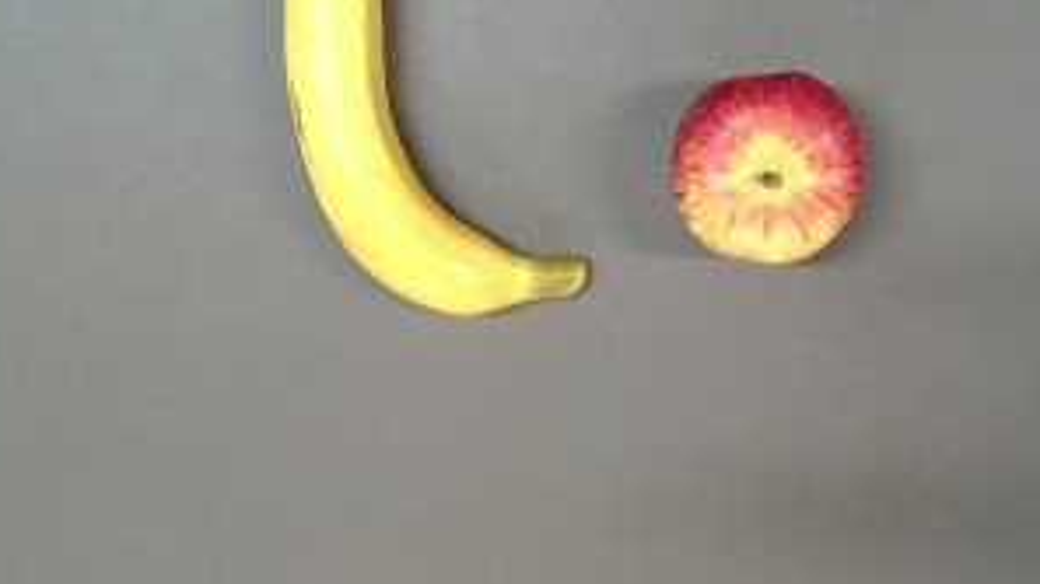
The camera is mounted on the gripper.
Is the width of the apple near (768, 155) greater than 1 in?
yep
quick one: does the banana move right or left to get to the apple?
right
